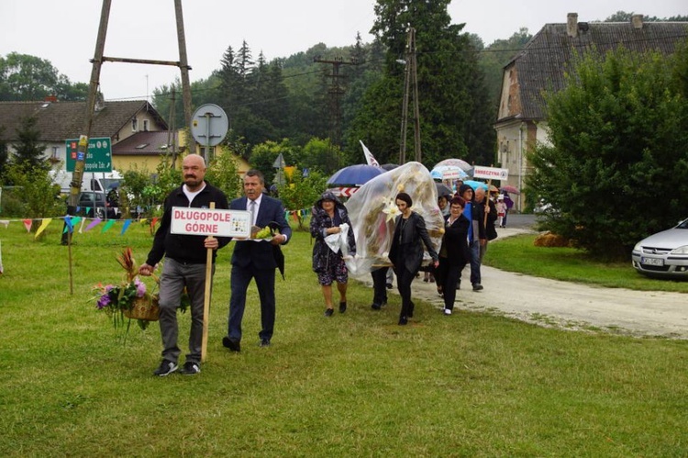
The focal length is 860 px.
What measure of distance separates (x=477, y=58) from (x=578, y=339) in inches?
2682

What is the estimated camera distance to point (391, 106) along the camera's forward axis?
58.1 meters

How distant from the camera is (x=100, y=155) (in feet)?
72.3

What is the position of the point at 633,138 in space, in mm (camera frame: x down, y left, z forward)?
(-2058, -6560, 19547)

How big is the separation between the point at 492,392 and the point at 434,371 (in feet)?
3.00

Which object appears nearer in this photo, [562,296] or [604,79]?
[562,296]

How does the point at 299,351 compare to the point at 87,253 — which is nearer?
the point at 299,351

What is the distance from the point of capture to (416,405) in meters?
6.64

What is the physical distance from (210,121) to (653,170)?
10.3 m

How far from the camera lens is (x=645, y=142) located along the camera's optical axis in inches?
768

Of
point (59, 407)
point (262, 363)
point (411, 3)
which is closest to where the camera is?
point (59, 407)

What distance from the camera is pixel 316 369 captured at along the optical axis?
314 inches

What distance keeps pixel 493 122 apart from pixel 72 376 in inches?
2614

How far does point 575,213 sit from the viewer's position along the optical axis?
20.5 m

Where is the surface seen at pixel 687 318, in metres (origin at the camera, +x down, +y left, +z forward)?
(1.23, -4.72, 11.84)

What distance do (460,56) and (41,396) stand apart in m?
54.7

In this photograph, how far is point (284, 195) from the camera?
31.8 m

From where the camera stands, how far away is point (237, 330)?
877 cm

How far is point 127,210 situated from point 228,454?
87.7 feet

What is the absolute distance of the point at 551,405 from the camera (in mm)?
6703

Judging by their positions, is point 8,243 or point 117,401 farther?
point 8,243

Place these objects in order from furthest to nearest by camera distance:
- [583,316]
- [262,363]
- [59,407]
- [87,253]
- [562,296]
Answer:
1. [87,253]
2. [562,296]
3. [583,316]
4. [262,363]
5. [59,407]

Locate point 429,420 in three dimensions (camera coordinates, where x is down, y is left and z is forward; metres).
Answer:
(1.37, -0.62, 6.18)
